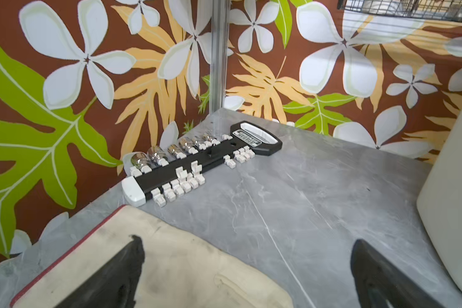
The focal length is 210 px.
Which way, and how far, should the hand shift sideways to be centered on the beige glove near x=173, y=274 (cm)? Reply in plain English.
7.6 cm to the left, more or less.
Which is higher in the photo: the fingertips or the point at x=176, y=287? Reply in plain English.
The fingertips are higher in the photo.
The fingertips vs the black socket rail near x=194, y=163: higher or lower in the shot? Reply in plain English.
In the shot, the fingertips appear lower than the black socket rail near x=194, y=163.
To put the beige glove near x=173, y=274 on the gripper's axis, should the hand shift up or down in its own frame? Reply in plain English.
To aim directly at the beige glove near x=173, y=274, the end effector must shift, in its own frame, down.
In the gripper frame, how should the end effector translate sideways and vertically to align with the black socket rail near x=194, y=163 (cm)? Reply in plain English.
Shift 8.8 cm to the left and 11.5 cm down.
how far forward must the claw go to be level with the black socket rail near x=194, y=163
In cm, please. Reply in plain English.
23.8 cm ahead.
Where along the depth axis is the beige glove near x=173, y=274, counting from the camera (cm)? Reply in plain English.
That's 22.1 cm.
